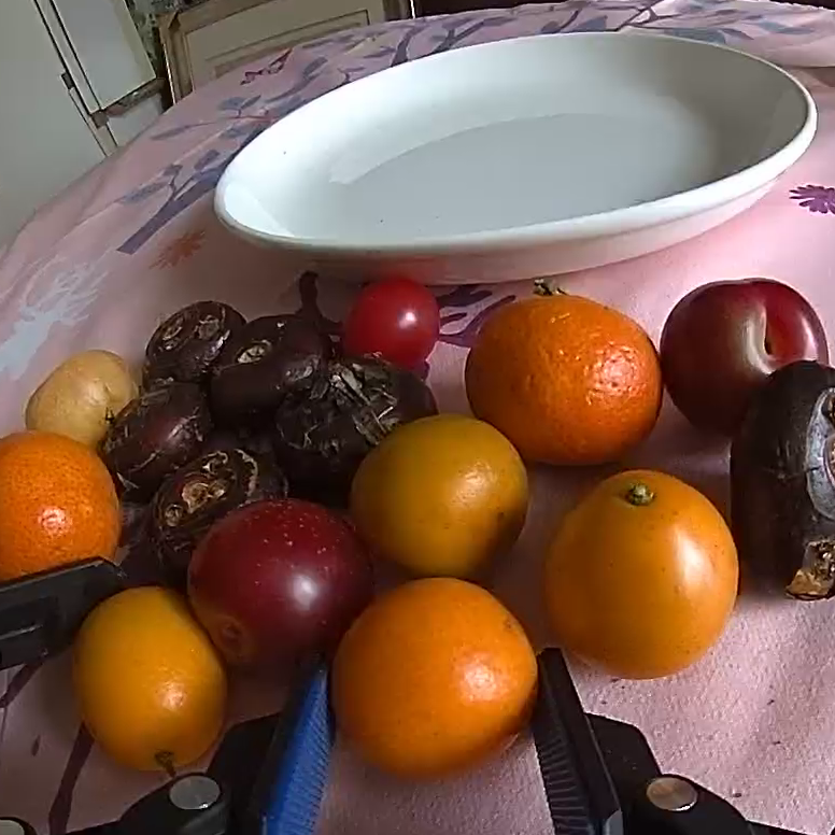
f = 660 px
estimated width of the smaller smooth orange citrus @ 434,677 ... 0.035 metres.
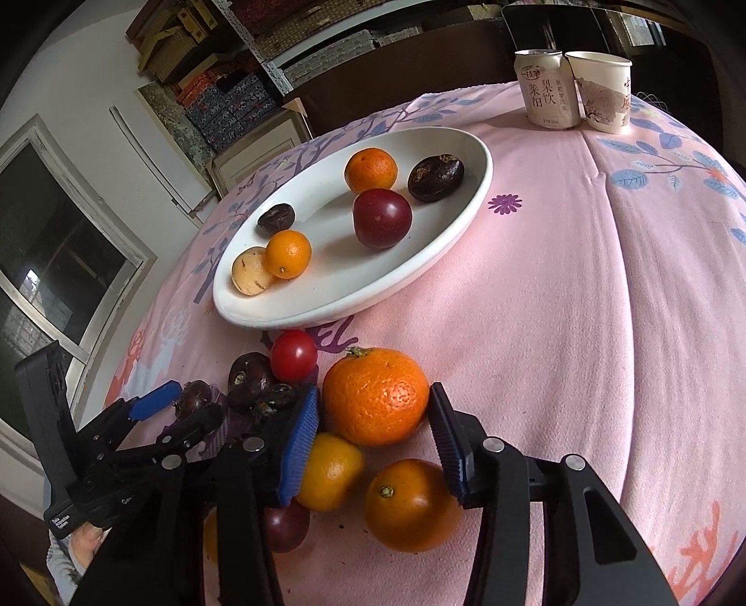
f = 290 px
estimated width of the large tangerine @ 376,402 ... 0.043 metres.
